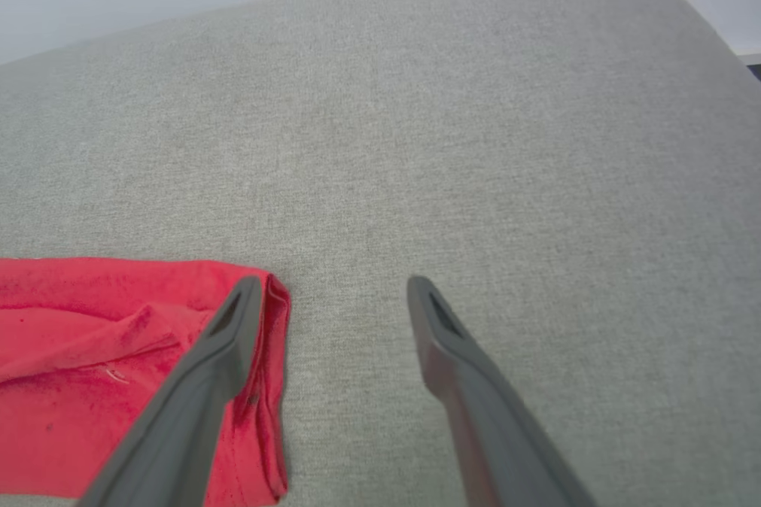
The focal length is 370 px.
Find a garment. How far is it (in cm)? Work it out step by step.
Pixel: (15, 351)
Opposite edges: (66, 495), (70, 258)
Apparent size = sqrt((70 - 66)^2 + (495 - 258)^2) = 237 px
True size: about 13.0 cm
Distance from the camera = focal length * true size / apparent size = 370 * 13.0 / 237 = 20.3 cm
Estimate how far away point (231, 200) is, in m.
0.225
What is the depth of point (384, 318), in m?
0.183
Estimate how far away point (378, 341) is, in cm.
18.0
